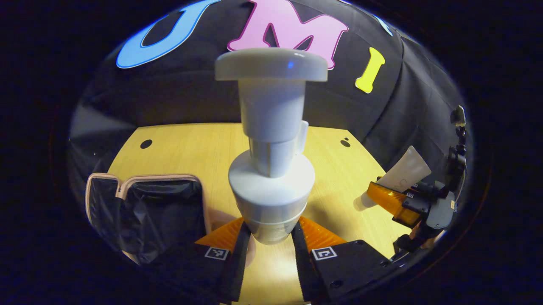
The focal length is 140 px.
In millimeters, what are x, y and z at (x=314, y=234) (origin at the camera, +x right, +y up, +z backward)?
(33, -74, -91)

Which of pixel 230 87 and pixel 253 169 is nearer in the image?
pixel 253 169

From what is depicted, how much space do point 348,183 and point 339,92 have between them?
40.6cm

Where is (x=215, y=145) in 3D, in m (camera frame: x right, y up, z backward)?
(-0.188, 0.034, -0.413)

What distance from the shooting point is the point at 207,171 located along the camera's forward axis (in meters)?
0.336

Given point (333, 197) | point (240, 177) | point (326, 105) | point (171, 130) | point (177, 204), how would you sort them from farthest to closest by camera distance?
point (326, 105) > point (171, 130) > point (333, 197) > point (177, 204) > point (240, 177)

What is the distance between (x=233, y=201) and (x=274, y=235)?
219 millimetres

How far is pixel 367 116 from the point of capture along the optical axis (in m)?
0.638

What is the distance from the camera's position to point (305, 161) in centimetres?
7.5

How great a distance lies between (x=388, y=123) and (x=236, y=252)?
1.029 m

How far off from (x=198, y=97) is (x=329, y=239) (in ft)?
1.610

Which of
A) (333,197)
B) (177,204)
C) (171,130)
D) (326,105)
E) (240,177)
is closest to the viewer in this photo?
(240,177)

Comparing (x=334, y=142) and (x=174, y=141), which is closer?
(x=174, y=141)

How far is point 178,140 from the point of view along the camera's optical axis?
0.399 m

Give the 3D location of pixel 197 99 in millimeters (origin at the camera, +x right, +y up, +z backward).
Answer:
(-250, 207, -364)

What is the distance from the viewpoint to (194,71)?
26.9cm

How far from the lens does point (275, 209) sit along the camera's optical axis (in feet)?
0.198

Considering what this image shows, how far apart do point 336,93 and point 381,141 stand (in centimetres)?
59.5

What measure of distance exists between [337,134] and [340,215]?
48.2 cm

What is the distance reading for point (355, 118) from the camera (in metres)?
0.639

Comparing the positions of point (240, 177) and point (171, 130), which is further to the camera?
point (171, 130)

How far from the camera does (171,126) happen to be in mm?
428

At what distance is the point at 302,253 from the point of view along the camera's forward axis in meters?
0.069
